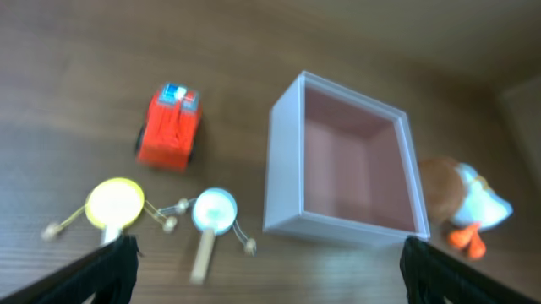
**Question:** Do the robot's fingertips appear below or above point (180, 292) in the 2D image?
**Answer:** The robot's fingertips appear above point (180, 292) in the 2D image.

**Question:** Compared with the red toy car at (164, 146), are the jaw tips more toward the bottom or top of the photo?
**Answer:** The jaw tips are nearer the bottom of the photo than the red toy car at (164, 146).

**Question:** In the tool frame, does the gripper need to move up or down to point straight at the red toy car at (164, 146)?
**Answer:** Shift down.

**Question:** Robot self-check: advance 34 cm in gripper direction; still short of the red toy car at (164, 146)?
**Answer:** No.

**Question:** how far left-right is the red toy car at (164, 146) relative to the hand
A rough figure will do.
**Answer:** 0.10 m left, more or less.

